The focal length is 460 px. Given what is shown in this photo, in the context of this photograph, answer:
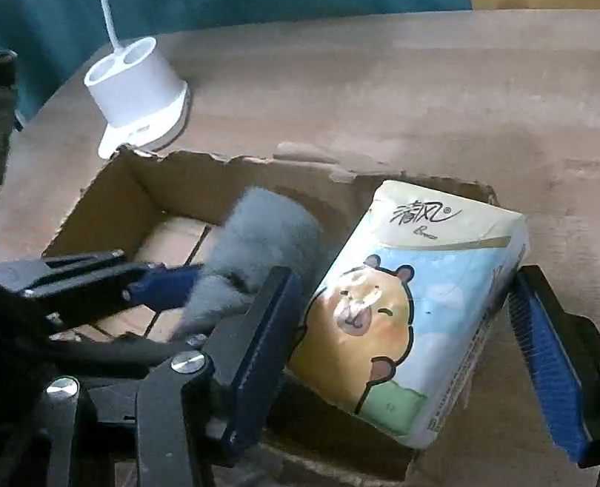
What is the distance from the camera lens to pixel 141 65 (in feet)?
1.29

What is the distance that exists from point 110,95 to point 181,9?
0.21 meters

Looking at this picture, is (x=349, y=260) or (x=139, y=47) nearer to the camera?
(x=349, y=260)

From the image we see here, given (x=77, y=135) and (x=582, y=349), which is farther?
(x=77, y=135)

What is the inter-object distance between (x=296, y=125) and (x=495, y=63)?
0.17m

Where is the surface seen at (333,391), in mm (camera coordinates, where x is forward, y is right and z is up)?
(104, 7, -35)

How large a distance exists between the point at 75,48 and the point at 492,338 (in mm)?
766

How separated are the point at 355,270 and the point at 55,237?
23.9cm

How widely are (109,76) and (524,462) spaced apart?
44.2 cm

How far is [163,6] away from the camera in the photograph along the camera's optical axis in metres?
0.54

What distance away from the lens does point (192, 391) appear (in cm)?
8.1

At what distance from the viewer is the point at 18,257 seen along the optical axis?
406 mm

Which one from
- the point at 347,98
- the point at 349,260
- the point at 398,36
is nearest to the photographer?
the point at 349,260

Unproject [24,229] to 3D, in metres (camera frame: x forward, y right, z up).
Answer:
(0.432, -0.303, -0.002)

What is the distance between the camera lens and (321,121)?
0.35m

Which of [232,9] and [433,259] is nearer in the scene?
[433,259]

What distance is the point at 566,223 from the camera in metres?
0.22

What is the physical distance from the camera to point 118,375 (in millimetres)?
134

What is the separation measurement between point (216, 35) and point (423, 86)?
1.048ft

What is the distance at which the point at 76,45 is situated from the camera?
2.184ft

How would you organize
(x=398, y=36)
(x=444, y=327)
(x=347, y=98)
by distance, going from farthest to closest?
(x=398, y=36) > (x=347, y=98) > (x=444, y=327)

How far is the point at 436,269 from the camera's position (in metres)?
0.11

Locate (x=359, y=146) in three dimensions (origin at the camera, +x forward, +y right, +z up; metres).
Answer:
(0.319, 0.042, 0.069)
